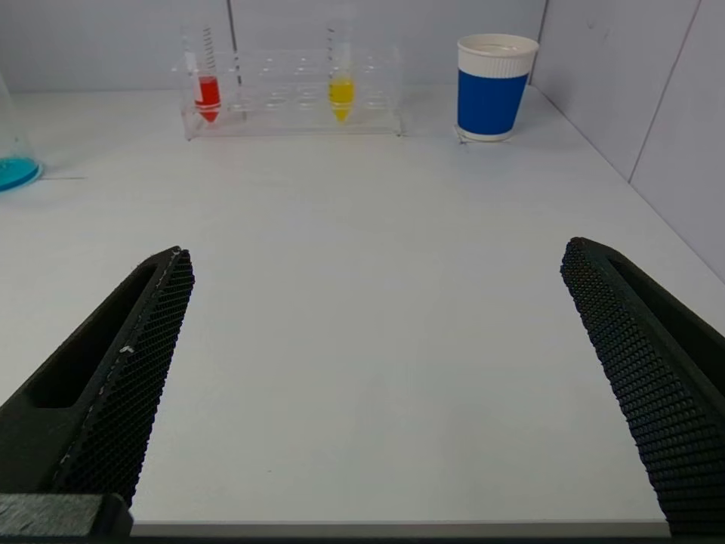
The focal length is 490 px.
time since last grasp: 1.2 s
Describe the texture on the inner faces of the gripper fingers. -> fine bumpy grid
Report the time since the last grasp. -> 1.2 s
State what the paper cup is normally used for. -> holding drinks
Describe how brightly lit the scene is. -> bright, evenly lit
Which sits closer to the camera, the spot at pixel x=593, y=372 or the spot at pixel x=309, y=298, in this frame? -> the spot at pixel x=593, y=372
